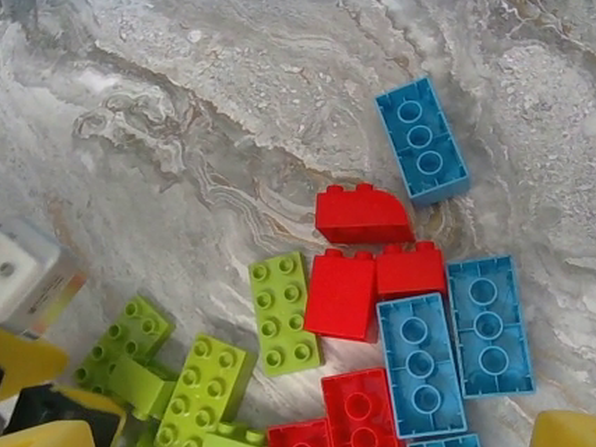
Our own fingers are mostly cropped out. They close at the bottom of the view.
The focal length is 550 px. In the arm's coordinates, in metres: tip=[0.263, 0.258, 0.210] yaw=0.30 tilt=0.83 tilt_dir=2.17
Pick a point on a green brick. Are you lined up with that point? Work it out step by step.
Green brick: pixel (291, 349)
Where the gripper would land if it went straight down: (427, 430)
Gap right in the image ~ -0.069 m
Gap up in the image ~ 0.042 m
Image right, in the arm's axes = (cos(yaw), sin(yaw)) = (cos(0.30), sin(0.30)) = (0.955, 0.296)
Image up, in the arm's axes = (-sin(yaw), cos(yaw)) = (-0.296, 0.955)
Move = gap right * image right + gap up * image up = -0.069 * (0.955, 0.296) + 0.042 * (-0.296, 0.955) = (-0.078, 0.020) m
Goal = tip + move = (0.263, 0.258) + (-0.078, 0.020) = (0.185, 0.278) m
Distance to move = sqrt((-0.078)**2 + 0.020**2) = 0.081 m
Lined up (within 0.02 m)? 0.081 >= 0.02, so no
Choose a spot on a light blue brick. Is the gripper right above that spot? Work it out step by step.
Light blue brick: pixel (492, 340)
Where the gripper would land if it went straight down: (427, 430)
Gap right in the image ~ 0.033 m
Gap up in the image ~ 0.039 m
Image right, in the arm's axes = (cos(yaw), sin(yaw)) = (cos(0.30), sin(0.30)) = (0.955, 0.296)
Image up, in the arm's axes = (-sin(yaw), cos(yaw)) = (-0.296, 0.955)
Move = gap right * image right + gap up * image up = 0.033 * (0.955, 0.296) + 0.039 * (-0.296, 0.955) = (0.020, 0.047) m
Goal = tip + move = (0.263, 0.258) + (0.020, 0.047) = (0.283, 0.305) m
Distance to move = sqrt(0.020**2 + 0.047**2) = 0.051 m
Lined up (within 0.02 m)? 0.051 >= 0.02, so no
